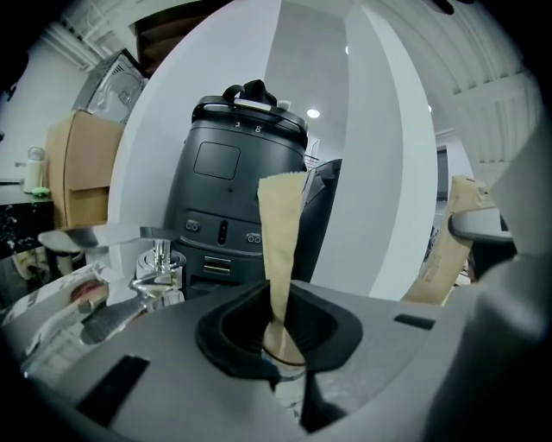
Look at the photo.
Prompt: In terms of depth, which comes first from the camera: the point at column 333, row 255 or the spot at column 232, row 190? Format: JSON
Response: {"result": "point at column 333, row 255"}

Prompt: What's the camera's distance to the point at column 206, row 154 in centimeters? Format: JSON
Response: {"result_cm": 40.9}

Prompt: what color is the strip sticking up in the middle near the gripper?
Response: it's a pale tan or cream color.

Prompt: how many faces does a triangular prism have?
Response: five faces

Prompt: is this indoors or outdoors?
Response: indoors, in a room with white walls

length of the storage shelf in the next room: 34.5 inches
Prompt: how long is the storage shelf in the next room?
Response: the storage shelf is 34.5 inches long.

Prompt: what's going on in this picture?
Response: it's a fisheye view from a gripper in a white-walled room, with a pale strip upright in the middle, a big dark grey object behind it and a cardboard box off to the left.

